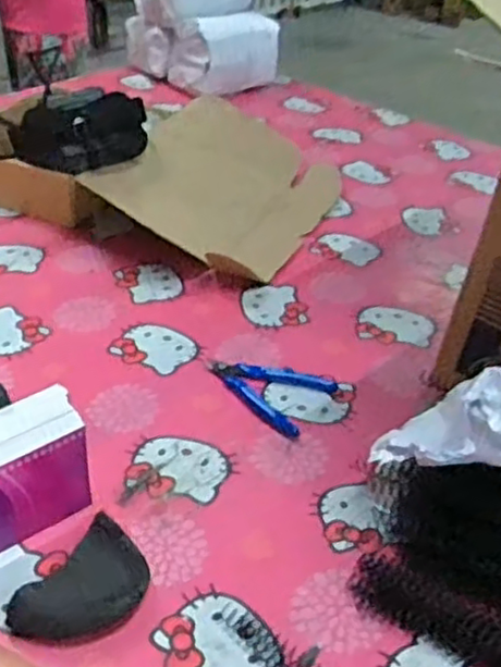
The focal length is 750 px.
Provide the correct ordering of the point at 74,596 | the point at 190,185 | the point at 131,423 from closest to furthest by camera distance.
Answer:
the point at 74,596 < the point at 131,423 < the point at 190,185

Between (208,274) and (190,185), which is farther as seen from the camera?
(190,185)

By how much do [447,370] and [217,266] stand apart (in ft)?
0.90

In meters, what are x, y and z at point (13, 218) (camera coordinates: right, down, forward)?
(-0.297, -0.145, 0.924)

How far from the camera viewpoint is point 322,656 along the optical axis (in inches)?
19.52

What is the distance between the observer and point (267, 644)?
49.8 cm

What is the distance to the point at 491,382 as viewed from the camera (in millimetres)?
535

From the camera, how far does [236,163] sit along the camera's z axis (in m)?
1.08

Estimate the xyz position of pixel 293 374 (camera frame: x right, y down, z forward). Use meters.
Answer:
(0.040, 0.040, 0.732)

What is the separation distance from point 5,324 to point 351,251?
0.43 m

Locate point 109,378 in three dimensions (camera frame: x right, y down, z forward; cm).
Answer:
(-13.5, 4.3, 70.6)

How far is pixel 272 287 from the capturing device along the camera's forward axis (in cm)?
85.0

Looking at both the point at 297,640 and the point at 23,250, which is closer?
the point at 297,640

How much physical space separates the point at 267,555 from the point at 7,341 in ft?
1.14

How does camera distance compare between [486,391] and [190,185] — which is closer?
[486,391]

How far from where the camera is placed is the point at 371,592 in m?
0.54

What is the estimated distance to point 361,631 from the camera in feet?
1.70

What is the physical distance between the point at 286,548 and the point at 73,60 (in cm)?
180.7

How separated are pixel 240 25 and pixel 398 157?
374 mm

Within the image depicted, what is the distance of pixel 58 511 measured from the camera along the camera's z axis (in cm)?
54.5

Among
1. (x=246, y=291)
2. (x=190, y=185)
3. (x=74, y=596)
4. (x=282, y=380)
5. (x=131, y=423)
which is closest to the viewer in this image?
(x=74, y=596)

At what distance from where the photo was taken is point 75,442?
1.779 ft

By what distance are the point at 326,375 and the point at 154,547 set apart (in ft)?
0.90
